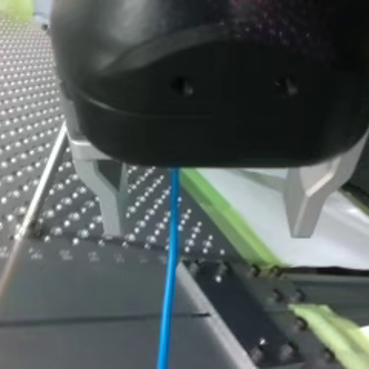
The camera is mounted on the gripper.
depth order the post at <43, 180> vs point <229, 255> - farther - Point <229, 255>
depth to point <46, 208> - 13 in
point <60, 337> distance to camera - 9 in
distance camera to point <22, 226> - 12 in
